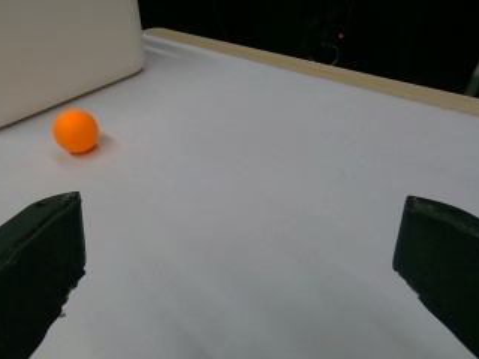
- depth reading for the orange ball: 29.1 cm
- width of the orange ball in scene: 4.2 cm
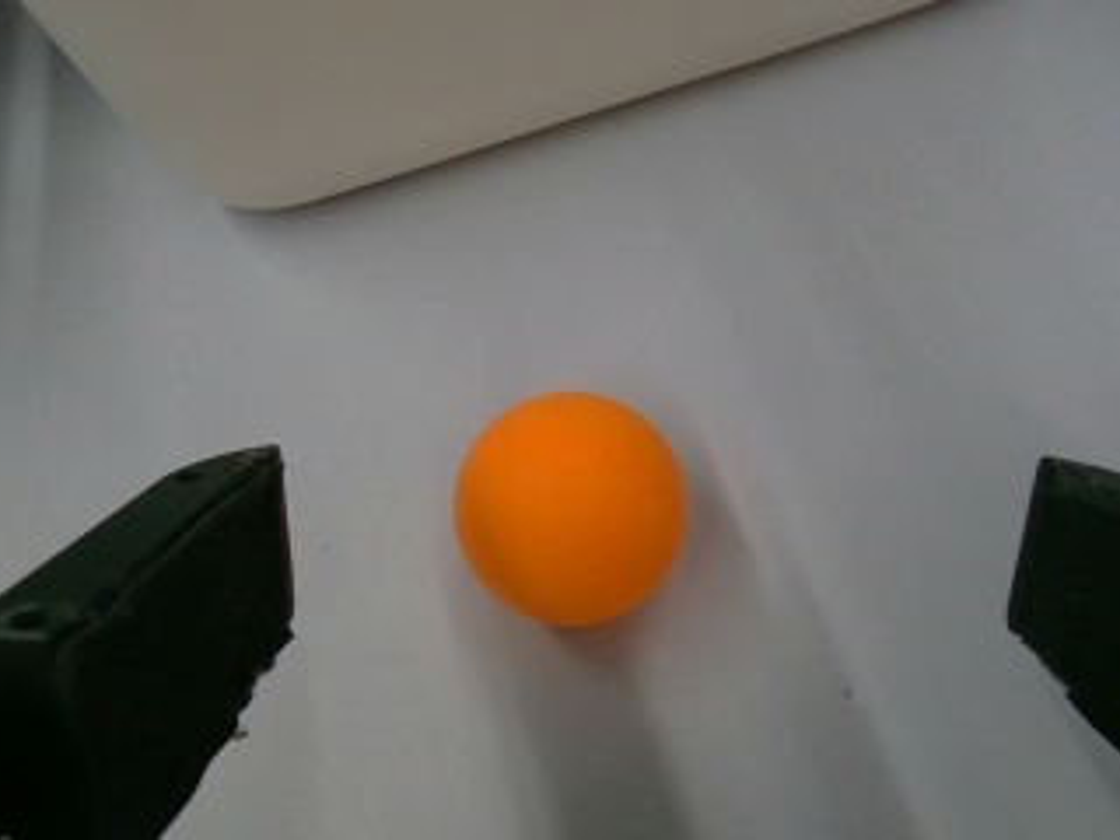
- depth reading for the ball: 11.8 cm
- width of the ball in scene: 3.8 cm
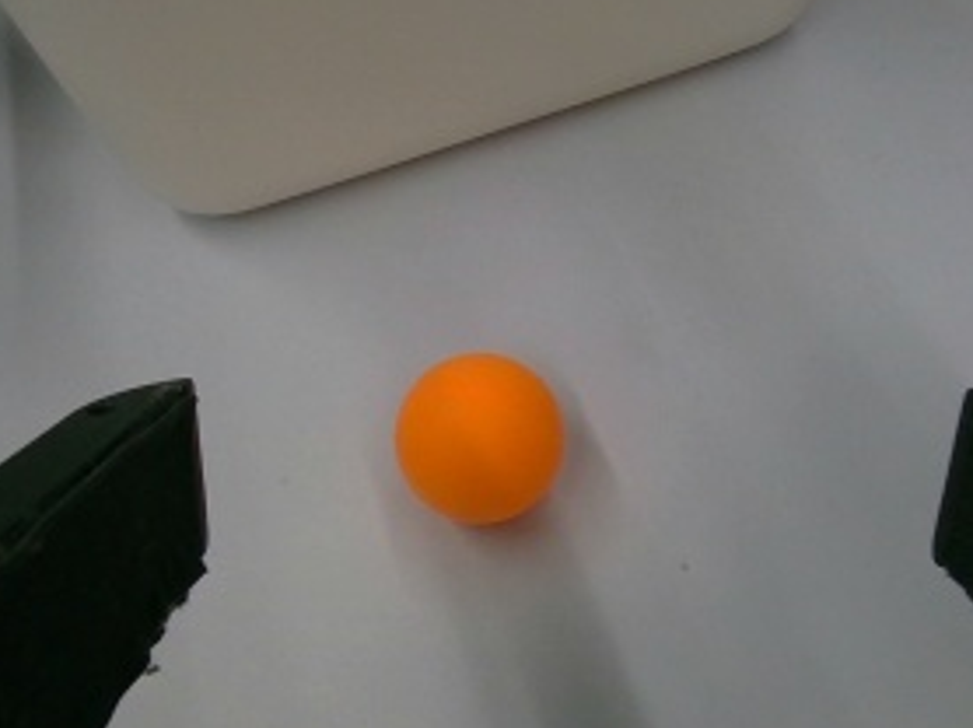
- depth reading for the bin: 20.4 cm
